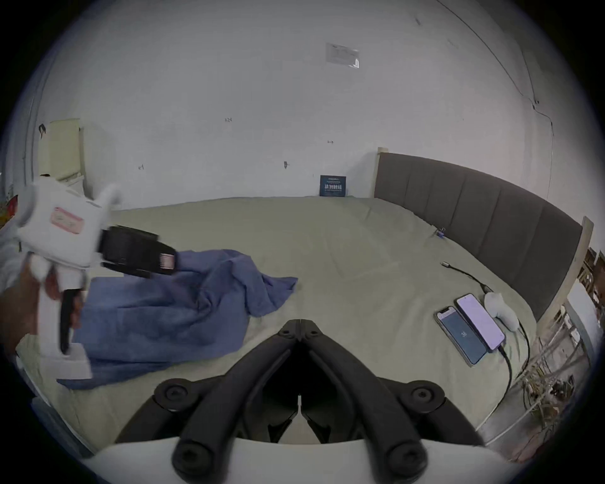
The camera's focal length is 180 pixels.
The point at (176, 133) sits 30.0 in from the camera.
Measured from the camera, the point at (366, 365) is 8.5 in away.
The depth at the point at (308, 101) is 32.9 in.
